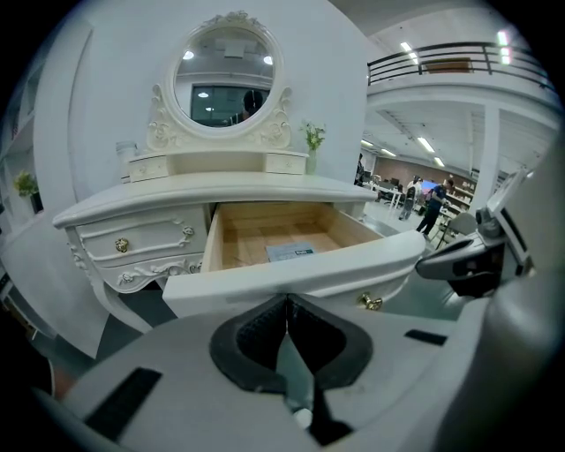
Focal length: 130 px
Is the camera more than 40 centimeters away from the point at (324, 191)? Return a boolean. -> false
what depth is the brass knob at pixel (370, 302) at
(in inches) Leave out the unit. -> 5.5
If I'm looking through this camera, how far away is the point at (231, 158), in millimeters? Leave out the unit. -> 500
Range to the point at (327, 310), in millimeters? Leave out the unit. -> 75
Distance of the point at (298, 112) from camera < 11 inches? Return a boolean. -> false
